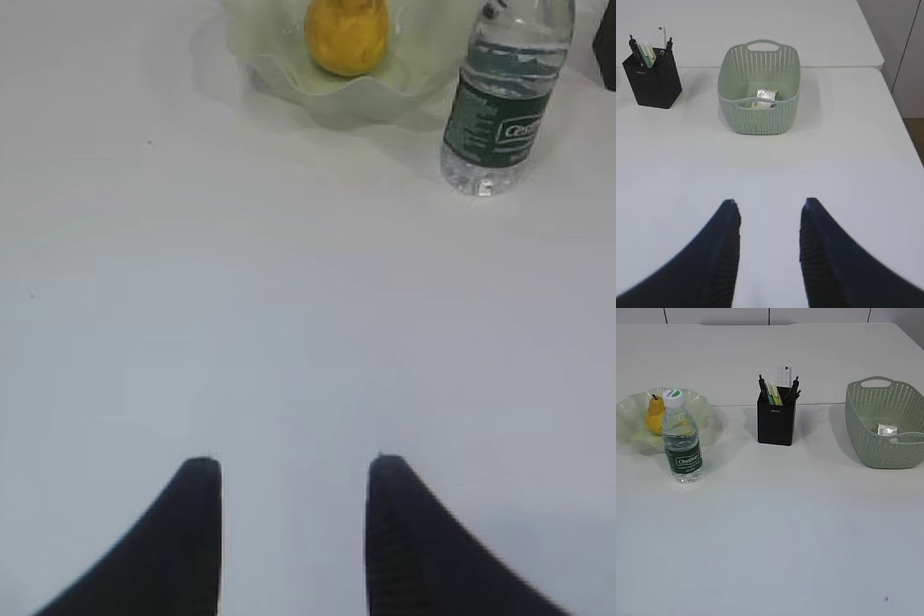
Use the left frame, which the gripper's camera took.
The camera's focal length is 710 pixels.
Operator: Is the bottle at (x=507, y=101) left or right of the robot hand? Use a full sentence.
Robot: Relative to the end effector, the bottle at (x=507, y=101) falls on the right.
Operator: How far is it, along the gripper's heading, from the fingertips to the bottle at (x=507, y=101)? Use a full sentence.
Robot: The approach-axis offset between the TCP and the bottle at (x=507, y=101) is 358 millimetres.
